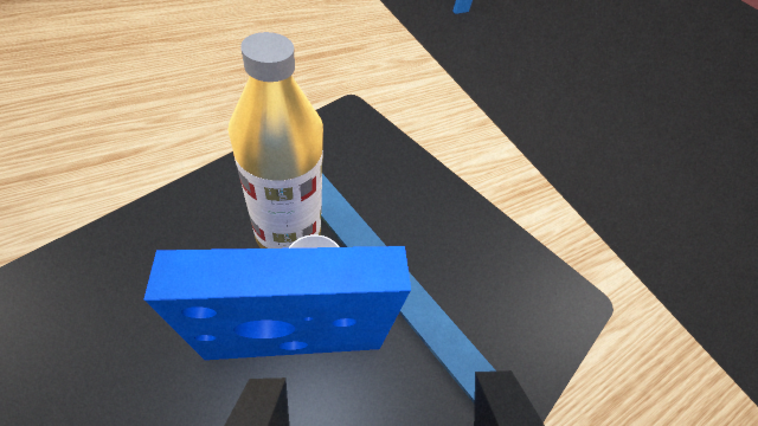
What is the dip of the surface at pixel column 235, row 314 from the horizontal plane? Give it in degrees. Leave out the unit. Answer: 90
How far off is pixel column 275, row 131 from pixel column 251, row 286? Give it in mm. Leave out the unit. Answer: 99
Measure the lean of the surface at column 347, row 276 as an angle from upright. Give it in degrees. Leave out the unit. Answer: 90
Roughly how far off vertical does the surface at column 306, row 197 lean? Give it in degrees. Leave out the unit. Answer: 0
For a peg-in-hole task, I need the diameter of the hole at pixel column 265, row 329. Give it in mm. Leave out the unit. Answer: 41
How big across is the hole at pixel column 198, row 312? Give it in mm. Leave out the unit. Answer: 19
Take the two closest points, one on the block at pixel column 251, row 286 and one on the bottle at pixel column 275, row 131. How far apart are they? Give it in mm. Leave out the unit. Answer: 61
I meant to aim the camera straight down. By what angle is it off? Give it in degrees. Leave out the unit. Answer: 35
